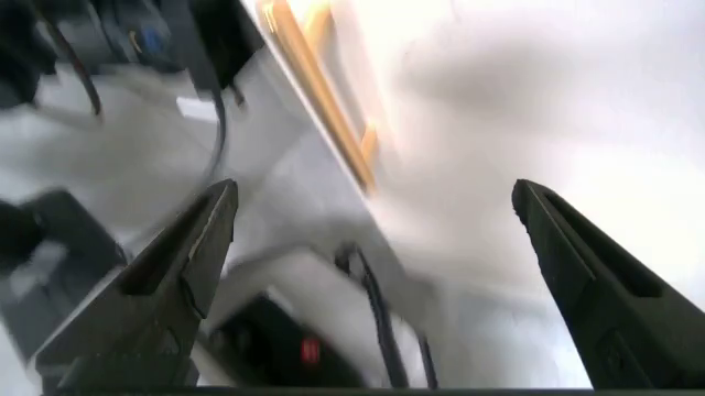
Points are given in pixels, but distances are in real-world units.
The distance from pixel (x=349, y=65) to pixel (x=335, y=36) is 3.7 centimetres.
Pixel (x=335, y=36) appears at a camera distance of 41.1 centimetres.
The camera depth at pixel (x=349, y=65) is 43.2 centimetres.
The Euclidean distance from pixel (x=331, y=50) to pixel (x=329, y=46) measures 0.4 centimetres.
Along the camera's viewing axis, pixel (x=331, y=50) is 42.5 centimetres out.
